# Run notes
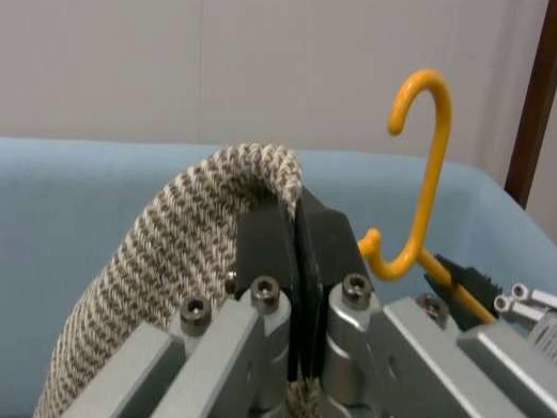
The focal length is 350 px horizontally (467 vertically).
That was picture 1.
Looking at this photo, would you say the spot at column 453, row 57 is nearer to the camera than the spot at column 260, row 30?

No

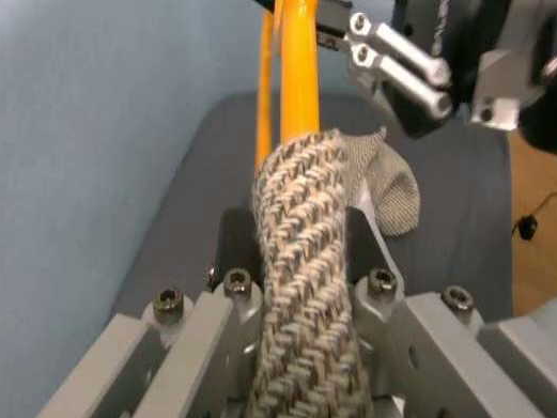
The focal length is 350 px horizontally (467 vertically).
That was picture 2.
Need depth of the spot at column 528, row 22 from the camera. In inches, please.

7

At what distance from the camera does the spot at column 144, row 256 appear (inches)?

24

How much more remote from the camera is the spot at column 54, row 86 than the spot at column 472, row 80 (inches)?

9

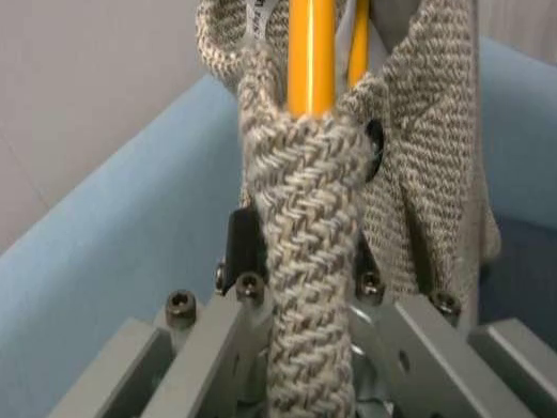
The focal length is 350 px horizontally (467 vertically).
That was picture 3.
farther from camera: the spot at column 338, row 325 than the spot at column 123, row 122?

No

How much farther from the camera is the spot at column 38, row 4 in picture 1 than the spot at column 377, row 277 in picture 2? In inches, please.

20

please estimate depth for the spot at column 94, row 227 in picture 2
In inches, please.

20

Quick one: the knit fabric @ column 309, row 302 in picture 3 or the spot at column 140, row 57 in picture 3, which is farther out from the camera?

spot at column 140, row 57 in picture 3

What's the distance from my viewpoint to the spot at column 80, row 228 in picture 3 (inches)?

17

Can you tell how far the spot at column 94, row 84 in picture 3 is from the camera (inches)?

20

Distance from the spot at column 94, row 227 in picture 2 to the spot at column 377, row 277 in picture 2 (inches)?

20

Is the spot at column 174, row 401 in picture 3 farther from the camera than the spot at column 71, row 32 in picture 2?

No

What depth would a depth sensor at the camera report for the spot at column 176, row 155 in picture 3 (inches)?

19

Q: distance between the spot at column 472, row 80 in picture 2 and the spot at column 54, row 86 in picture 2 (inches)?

18

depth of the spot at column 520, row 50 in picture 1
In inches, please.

33

